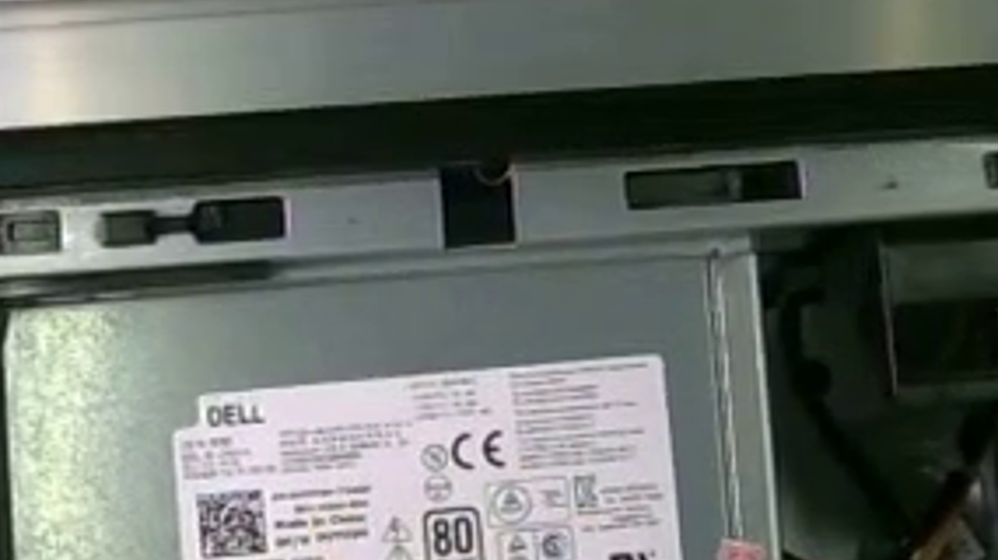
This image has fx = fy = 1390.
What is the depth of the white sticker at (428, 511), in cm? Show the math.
Actual span ≈ 7.7 cm
Edge pixels: (182, 535), (674, 489)
Apparent span = √((674 - 182)² + (535 - 489)²) = 494 px
Distance = focal length × actual span / apparent span = 1390 × 7.7 / 494 = 21.7 cm
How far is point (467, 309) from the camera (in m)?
0.217
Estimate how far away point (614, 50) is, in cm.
38.1
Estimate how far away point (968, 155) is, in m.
0.211
